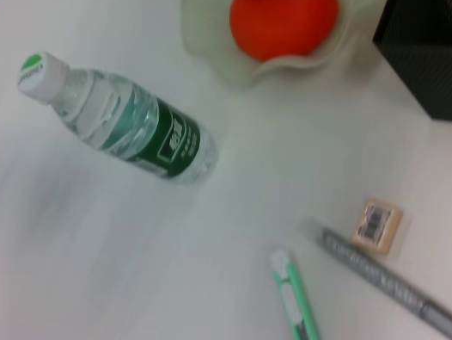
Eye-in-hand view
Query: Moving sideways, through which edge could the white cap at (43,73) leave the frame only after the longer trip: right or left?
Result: right
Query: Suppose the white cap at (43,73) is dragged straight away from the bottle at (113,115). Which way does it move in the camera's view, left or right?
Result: left
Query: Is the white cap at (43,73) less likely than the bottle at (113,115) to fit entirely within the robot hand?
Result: no
